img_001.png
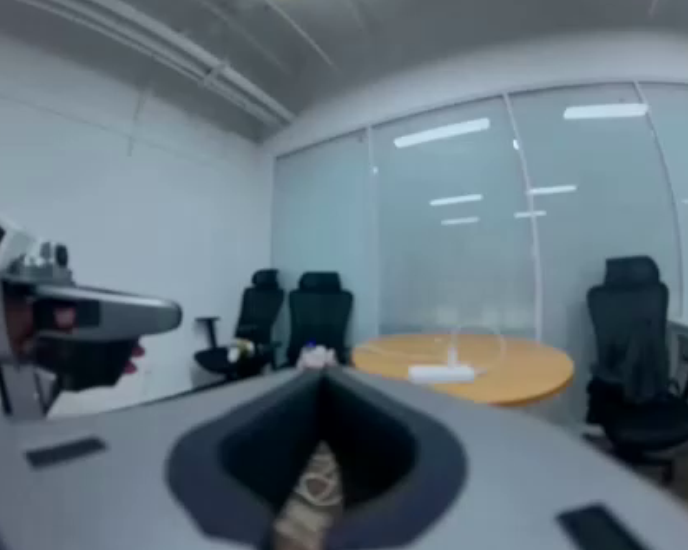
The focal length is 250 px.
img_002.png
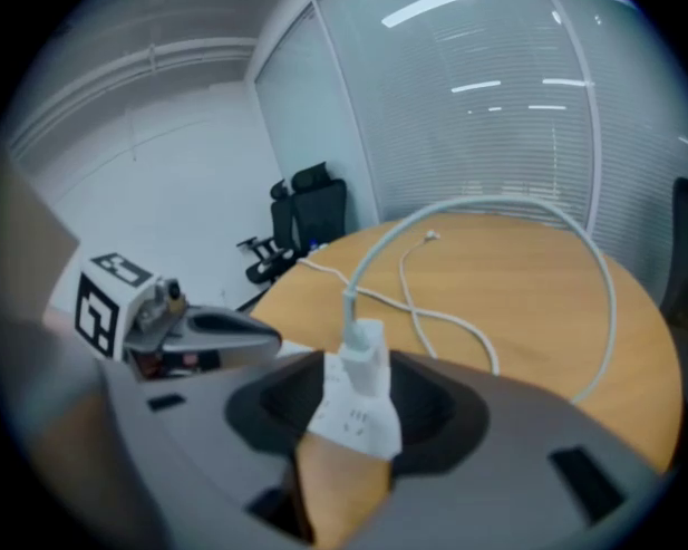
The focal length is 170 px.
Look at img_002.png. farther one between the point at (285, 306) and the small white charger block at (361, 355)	point at (285, 306)
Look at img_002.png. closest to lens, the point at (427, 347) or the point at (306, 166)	point at (427, 347)
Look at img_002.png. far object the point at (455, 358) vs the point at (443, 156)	point at (443, 156)
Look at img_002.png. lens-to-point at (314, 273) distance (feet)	1.6
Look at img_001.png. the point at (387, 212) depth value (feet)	5.9
